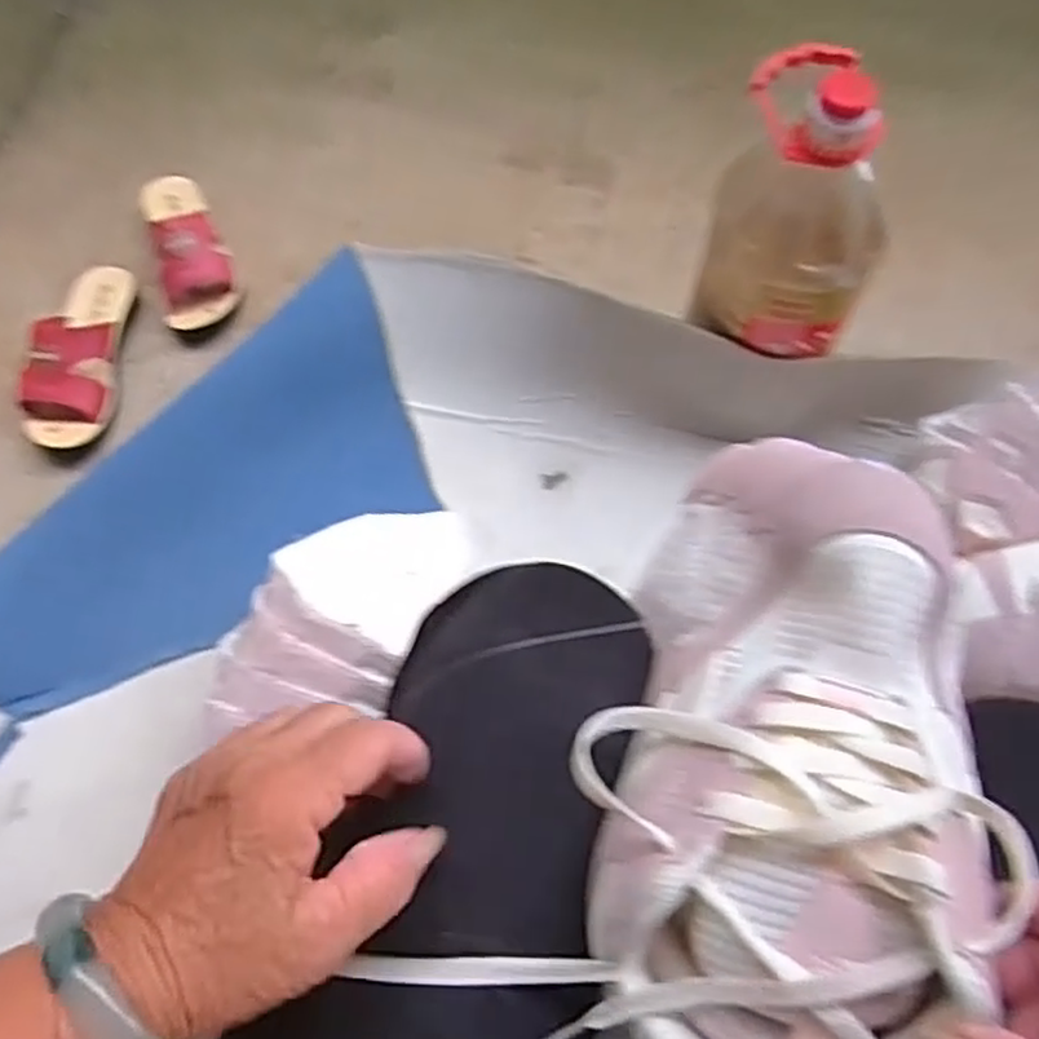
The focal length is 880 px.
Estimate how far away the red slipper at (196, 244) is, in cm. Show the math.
Edge pixels: (173, 174), (208, 329)
Actual size parallel to the image plane ~ 17.9 cm
Apparent size = sqrt((208 - 173)**2 + (329 - 174)**2) = 159 px
Distance from the camera = focal length * actual size / apparent size = 880 * 17.9 / 159 = 99.1 cm
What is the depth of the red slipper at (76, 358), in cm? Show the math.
Edge pixels: (91, 267), (58, 451)
Actual size parallel to the image plane ~ 19.5 cm
Apparent size = sqrt((91 - 58)**2 + (451 - 267)**2) = 187 px
Distance from the camera = focal length * actual size / apparent size = 880 * 19.5 / 187 = 91.8 cm
